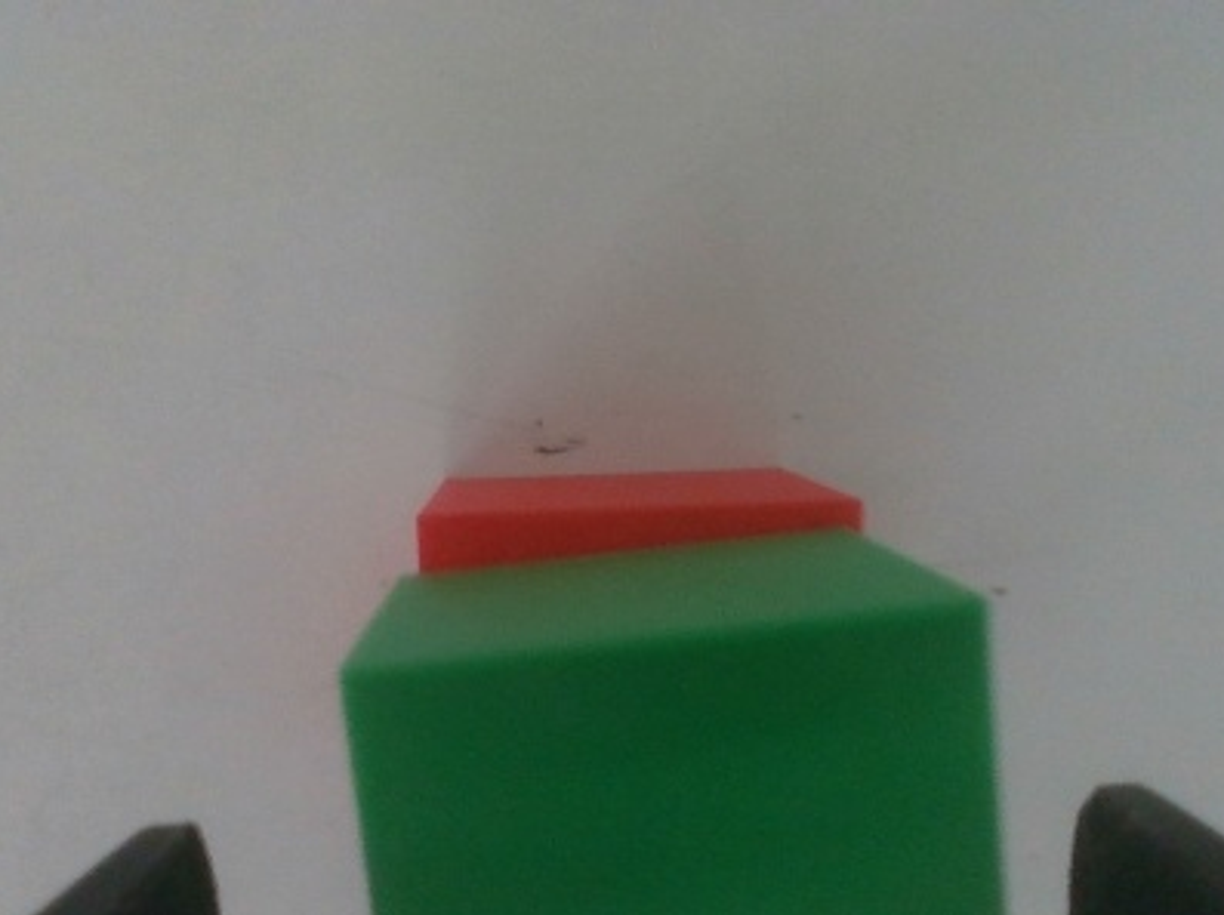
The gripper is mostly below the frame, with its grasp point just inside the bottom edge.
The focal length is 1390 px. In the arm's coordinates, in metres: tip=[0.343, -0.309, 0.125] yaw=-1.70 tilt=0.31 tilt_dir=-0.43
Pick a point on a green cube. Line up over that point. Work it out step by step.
Green cube: pixel (673, 734)
Spot straight below the gripper: (673, 890)
Offset right in the picture: about 0.000 m
Offset up in the picture: about 0.013 m
Picture right, in the arm's axes = (cos(yaw), sin(yaw)) = (cos(-1.70), sin(-1.70)) = (-0.129, -0.992)
Picture up, in the arm's axes = (-sin(yaw), cos(yaw)) = (0.992, -0.129)
Move = offset right * picture right + offset up * picture up = 0.000 * (-0.129, -0.992) + 0.013 * (0.992, -0.129) = (0.013, -0.002) m
Goal = tip + move = (0.343, -0.309) + (0.013, -0.002) = (0.356, -0.311) m
Length of the move = sqrt(0.013^2 + (-0.002)^2) = 0.013 m
Lined up already (within 0.02 m)? 0.013 < 0.02, so yes
